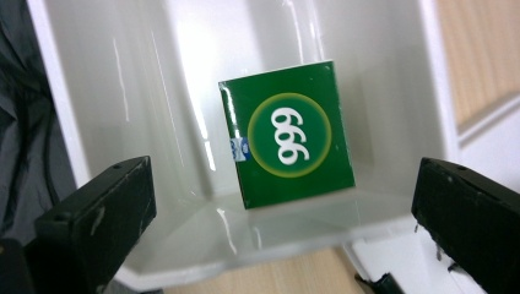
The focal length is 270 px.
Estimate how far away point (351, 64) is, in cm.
24.2
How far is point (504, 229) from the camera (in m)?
0.06
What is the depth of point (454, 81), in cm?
25.6
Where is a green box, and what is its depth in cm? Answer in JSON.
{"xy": [282, 107], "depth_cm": 16.1}
